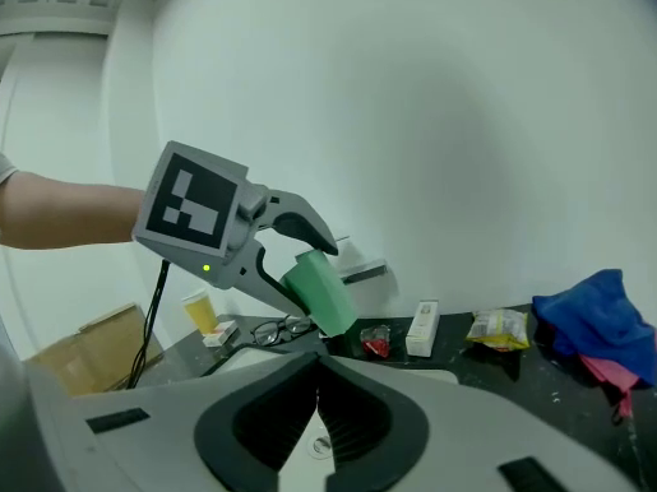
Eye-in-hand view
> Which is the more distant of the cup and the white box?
The white box.
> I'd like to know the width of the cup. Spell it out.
Five centimetres.
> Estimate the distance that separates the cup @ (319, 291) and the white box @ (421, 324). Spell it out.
Seventeen centimetres.
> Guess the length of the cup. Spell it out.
Ten centimetres.
